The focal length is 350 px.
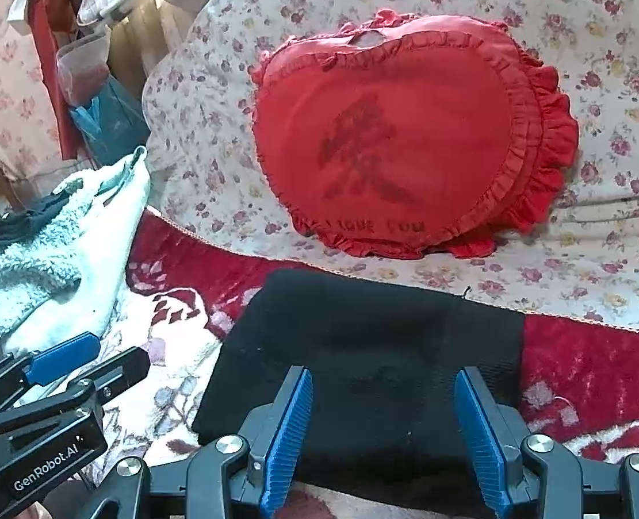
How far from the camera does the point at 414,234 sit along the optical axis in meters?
0.42

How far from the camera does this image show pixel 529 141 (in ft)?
1.05

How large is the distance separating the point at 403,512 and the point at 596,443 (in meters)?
0.14

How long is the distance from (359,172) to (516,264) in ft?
0.71

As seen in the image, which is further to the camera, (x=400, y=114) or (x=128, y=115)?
(x=128, y=115)

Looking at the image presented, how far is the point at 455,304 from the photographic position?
22.7cm

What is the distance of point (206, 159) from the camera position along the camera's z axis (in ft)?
2.29

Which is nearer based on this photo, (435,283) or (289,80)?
(435,283)

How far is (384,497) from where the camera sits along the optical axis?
17.4 centimetres

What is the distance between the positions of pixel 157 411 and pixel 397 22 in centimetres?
50.1

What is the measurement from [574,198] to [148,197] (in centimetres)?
72.6

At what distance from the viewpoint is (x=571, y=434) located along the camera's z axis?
0.17 metres

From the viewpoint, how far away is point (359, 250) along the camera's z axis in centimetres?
46.7

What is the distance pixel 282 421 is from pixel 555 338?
24.6cm

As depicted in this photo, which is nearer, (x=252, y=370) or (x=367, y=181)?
(x=252, y=370)

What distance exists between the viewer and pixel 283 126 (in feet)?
1.45

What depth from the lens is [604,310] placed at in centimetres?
26.6

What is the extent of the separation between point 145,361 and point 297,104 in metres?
0.35

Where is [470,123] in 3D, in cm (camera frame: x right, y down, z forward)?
(15.2, -14.6, 32.8)

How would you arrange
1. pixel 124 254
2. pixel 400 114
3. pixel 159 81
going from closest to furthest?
pixel 400 114 → pixel 124 254 → pixel 159 81

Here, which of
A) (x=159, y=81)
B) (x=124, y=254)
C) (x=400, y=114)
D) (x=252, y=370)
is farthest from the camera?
(x=159, y=81)

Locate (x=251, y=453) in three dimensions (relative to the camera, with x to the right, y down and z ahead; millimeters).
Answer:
(-18, 47, 77)

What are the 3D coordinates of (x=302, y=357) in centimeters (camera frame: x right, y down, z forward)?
(-1.3, 6.6, 23.5)
